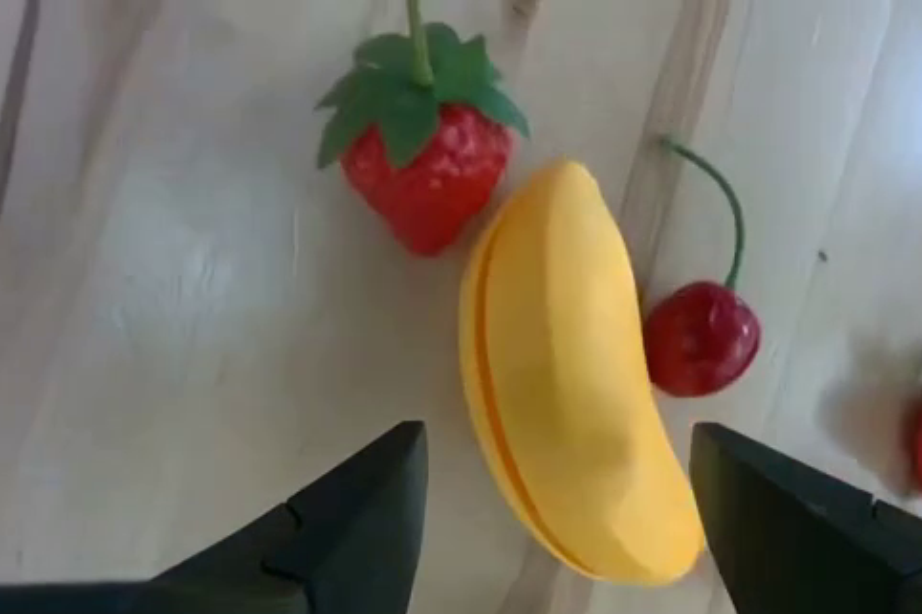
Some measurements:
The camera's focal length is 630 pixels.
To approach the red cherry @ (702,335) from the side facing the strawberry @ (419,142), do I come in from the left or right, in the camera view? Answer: Left.
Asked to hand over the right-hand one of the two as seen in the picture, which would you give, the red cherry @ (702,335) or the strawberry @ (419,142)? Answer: The red cherry.
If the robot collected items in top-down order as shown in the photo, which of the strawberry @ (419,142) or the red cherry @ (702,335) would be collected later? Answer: The red cherry.
